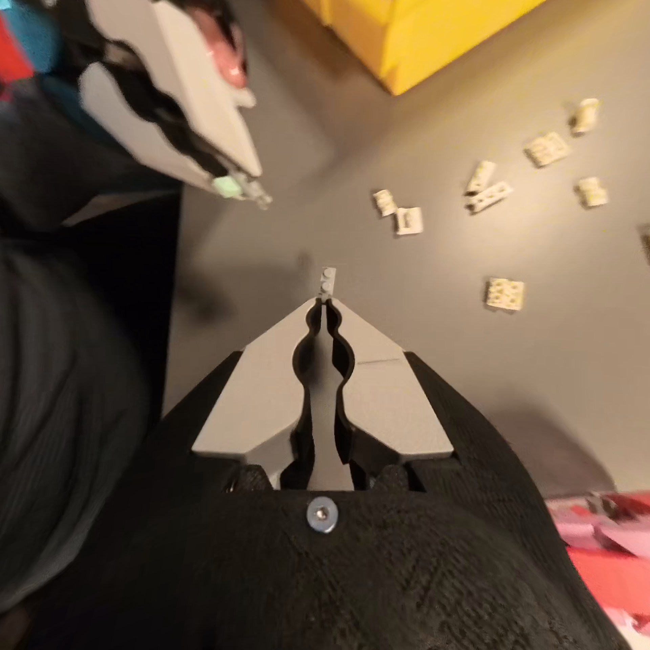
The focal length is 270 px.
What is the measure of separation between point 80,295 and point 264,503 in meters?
0.288

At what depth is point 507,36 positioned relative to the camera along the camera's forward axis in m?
0.191

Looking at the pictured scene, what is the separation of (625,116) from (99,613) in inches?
12.08

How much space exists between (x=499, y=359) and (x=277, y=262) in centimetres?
14.7

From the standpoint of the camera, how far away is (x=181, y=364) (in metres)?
0.179

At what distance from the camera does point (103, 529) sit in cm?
5.2

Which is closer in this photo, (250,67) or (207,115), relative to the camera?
(207,115)

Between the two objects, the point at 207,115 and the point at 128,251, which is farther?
the point at 128,251

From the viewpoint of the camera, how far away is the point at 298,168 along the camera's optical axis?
195 mm

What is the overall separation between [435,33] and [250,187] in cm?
15.6

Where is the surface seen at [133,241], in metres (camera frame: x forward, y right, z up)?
(0.284, -0.199, 0.087)

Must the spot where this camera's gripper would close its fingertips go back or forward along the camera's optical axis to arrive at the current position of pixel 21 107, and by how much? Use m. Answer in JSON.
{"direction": "forward", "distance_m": 0.042}

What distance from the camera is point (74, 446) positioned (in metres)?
0.198

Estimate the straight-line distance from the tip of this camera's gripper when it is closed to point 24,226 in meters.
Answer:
0.280

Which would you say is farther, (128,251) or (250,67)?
(128,251)

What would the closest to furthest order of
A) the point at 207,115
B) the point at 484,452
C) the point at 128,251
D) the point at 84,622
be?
the point at 84,622 → the point at 484,452 → the point at 207,115 → the point at 128,251

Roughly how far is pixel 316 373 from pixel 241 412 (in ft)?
0.309

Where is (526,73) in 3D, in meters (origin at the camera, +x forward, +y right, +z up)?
(0.184, 0.136, 0.170)

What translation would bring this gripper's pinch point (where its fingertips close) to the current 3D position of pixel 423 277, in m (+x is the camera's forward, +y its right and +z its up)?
(0.015, 0.061, 0.016)

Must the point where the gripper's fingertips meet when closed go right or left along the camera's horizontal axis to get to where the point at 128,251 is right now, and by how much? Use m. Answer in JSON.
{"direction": "left", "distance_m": 0.201}

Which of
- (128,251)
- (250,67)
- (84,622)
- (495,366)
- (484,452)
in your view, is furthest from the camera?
(128,251)

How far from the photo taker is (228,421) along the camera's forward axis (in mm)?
72

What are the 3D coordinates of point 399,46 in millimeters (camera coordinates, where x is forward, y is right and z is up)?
(155, 42, 158)

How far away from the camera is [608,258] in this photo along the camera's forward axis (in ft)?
0.510

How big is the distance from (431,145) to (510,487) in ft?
0.665

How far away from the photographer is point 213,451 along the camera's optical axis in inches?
2.56

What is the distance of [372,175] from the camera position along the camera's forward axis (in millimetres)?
186
